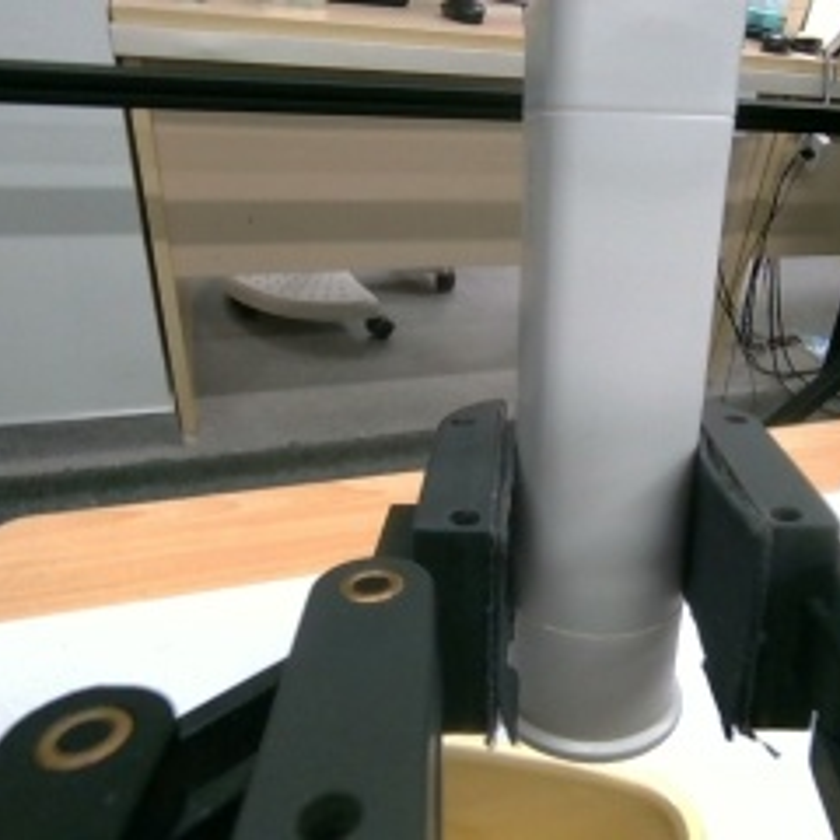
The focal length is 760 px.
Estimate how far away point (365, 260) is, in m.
1.397
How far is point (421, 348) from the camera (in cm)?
180.8
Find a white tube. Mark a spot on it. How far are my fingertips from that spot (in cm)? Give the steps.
Where the fingertips would meet: pixel (580, 470), depth ≈ 11.4 cm
White tube: pixel (635, 61), depth ≈ 7.6 cm
Ahead = object depth − fingertip depth = 7.6 − 11.4 = -3.8 cm
Right of the fingertips ≈ 0.2 cm
Down from the fingertips ≈ -4.4 cm
Distance = √(ahead² + right² + down²) = √((-3.8)² + 0.2² + (-4.4)²) = 5.8 cm
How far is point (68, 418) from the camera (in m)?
1.329
